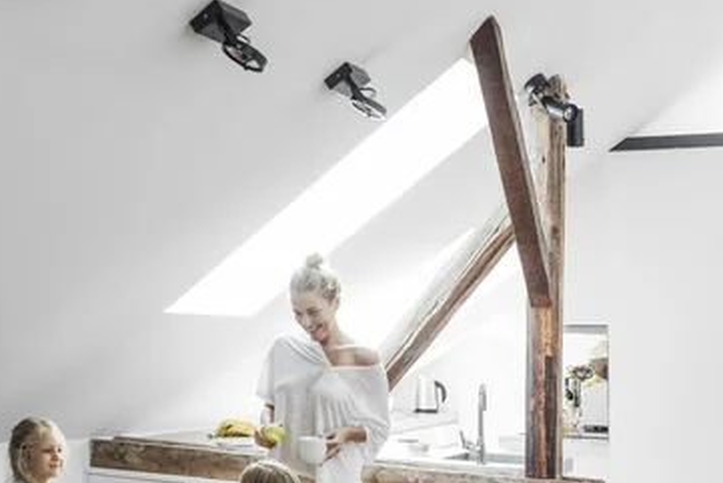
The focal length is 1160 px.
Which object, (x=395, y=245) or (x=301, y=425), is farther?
(x=395, y=245)

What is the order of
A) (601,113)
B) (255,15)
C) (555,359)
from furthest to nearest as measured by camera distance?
1. (601,113)
2. (555,359)
3. (255,15)

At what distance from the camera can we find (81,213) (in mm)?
3415

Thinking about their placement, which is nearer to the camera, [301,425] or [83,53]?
[83,53]

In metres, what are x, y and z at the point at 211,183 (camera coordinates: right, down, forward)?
(-0.48, -0.19, 3.74)

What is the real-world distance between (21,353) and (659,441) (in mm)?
3853

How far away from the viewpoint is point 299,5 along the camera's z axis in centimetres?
323

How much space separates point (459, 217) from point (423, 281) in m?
1.01

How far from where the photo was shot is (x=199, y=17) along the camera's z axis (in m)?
2.93

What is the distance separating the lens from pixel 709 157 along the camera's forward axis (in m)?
6.58

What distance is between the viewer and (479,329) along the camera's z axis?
7121 millimetres

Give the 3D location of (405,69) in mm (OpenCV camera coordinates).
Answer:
(153, -606, 4125)

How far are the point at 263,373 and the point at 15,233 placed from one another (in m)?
1.16

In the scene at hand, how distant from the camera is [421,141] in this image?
552 centimetres

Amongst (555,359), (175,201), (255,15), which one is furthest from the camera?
(555,359)

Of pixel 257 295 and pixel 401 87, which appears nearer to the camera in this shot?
pixel 401 87

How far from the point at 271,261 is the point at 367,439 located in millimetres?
1613

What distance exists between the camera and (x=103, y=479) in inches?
206

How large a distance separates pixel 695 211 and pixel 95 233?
4.02 meters

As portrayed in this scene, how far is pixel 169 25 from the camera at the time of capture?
2904mm

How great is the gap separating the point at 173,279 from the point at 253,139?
30.3 inches

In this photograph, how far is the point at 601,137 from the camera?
6.45 metres

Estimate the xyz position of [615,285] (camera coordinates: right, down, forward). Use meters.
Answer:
(1.43, 0.25, 6.70)
